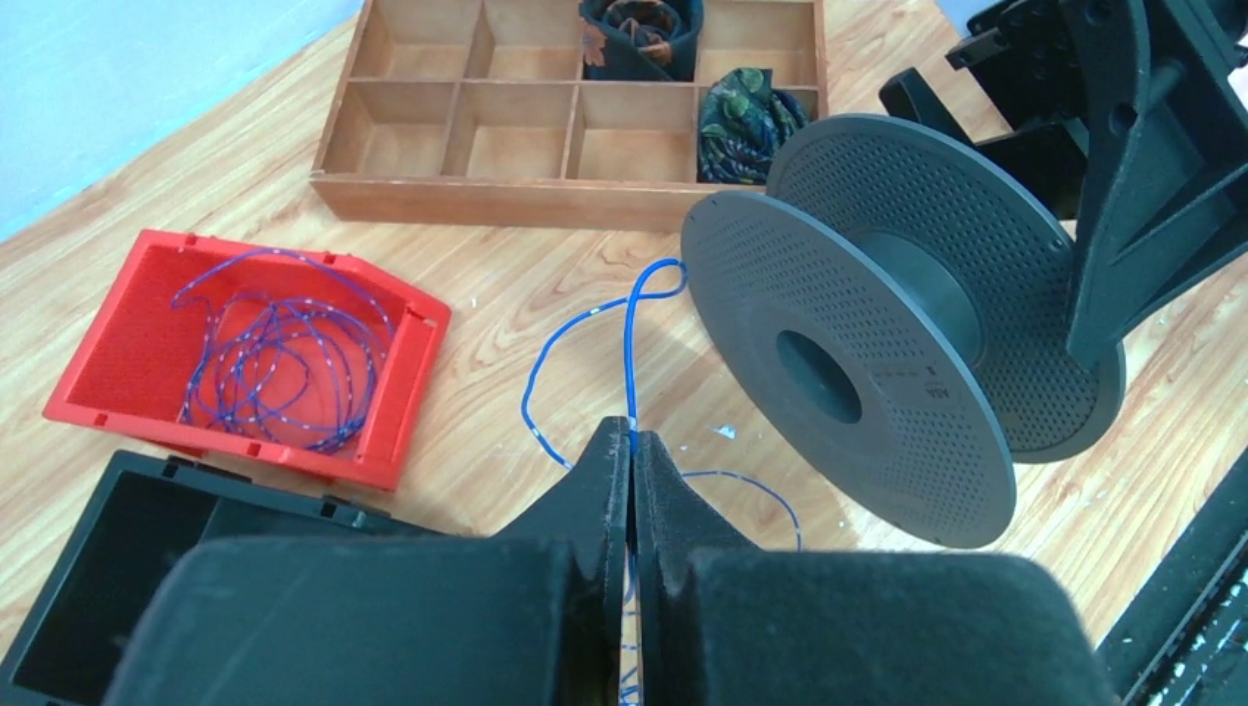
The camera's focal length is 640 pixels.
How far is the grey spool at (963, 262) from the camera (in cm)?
23.6
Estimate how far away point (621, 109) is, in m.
0.46
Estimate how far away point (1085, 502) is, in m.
0.37
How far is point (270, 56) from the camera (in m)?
0.52
